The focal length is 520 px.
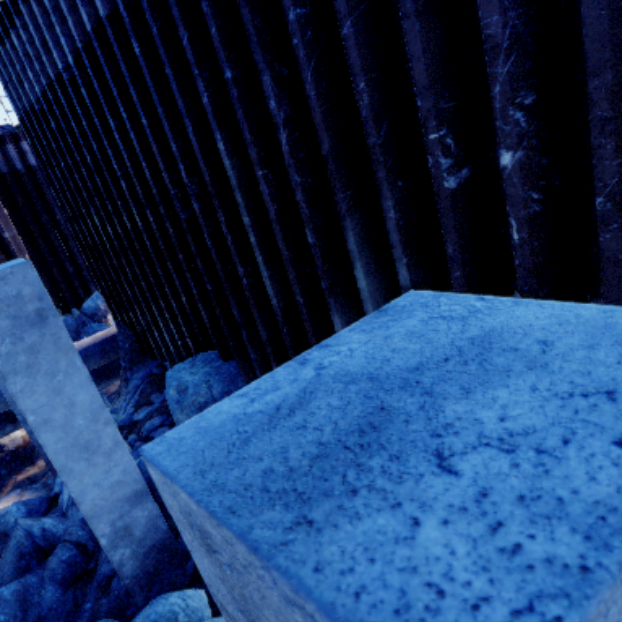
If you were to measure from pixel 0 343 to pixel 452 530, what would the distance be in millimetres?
4906

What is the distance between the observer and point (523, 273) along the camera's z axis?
2981 mm

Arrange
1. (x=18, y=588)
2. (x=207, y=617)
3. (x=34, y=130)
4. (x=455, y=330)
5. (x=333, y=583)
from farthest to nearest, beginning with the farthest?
(x=34, y=130), (x=18, y=588), (x=207, y=617), (x=455, y=330), (x=333, y=583)

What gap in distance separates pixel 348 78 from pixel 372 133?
477mm

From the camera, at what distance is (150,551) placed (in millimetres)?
5421

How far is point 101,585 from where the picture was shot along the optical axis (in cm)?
591

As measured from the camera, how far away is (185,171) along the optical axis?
19.2 feet

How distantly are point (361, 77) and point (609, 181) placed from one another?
1.68 metres

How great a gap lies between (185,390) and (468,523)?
6.99 metres

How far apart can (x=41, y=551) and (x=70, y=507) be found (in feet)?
2.44

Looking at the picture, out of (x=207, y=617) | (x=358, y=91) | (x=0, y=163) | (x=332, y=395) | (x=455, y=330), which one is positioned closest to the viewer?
(x=332, y=395)

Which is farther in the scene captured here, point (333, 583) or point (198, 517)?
point (198, 517)

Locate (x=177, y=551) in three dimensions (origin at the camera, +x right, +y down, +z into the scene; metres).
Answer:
(-1.40, 2.58, 5.50)

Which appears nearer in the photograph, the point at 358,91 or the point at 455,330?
the point at 455,330

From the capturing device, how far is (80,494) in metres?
4.98

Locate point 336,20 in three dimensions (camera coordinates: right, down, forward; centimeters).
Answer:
(19, -188, 354)

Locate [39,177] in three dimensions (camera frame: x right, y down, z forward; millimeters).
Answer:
(-10409, -5055, 21407)

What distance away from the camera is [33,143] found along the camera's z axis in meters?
10.4

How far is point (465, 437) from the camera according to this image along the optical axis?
56 cm

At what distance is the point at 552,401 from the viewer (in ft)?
1.86

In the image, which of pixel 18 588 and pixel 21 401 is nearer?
pixel 21 401

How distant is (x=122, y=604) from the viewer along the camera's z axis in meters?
5.55

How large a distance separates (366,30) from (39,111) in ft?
25.0
